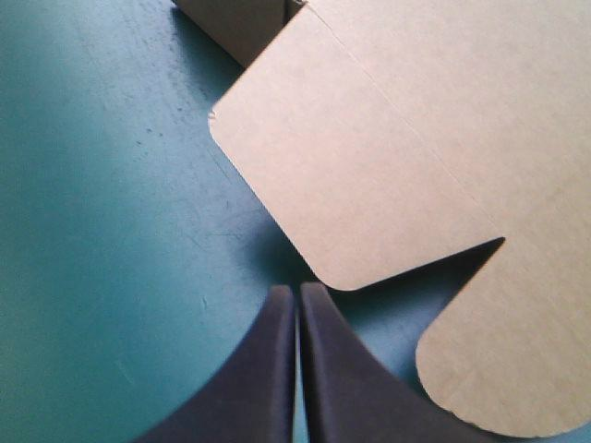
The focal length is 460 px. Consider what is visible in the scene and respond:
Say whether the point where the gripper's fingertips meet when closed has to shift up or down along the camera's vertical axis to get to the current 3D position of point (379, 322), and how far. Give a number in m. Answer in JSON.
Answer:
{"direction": "down", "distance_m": 0.041}

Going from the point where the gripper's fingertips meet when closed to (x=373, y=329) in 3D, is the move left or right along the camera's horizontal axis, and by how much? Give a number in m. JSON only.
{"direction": "right", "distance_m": 0.045}

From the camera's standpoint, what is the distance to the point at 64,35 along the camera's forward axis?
0.410m

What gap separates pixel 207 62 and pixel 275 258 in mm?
197

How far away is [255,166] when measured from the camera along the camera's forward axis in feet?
0.750

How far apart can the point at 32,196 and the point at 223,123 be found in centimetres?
16.5

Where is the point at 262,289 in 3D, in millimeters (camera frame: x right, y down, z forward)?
(-18, 55, 278)

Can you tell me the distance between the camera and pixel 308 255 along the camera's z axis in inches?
8.52

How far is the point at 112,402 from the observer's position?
0.792 feet

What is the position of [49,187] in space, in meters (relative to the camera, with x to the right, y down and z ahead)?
(-0.168, -0.008, 0.319)

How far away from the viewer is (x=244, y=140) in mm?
233

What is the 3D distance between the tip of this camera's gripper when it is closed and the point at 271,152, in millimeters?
121

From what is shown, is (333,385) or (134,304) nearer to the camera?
(333,385)

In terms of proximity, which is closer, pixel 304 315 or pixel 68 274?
pixel 304 315

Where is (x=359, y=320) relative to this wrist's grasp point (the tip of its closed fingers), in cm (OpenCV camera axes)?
(3.8, 4.0, 14.8)

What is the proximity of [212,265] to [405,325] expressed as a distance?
0.399 ft

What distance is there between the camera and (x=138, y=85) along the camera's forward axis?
0.376 m

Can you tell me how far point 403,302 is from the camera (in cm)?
27.5

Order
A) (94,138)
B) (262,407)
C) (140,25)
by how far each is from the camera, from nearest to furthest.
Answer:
(262,407), (94,138), (140,25)

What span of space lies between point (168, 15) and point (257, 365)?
41.6cm

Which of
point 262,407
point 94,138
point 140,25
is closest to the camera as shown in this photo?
point 262,407

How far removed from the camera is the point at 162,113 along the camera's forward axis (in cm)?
35.9

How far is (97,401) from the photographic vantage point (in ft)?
0.793

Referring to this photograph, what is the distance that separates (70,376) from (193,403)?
0.717ft

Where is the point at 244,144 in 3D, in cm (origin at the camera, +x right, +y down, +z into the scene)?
(-2.4, -2.8, 23.3)

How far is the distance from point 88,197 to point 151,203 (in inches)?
1.74

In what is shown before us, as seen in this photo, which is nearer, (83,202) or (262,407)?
(262,407)
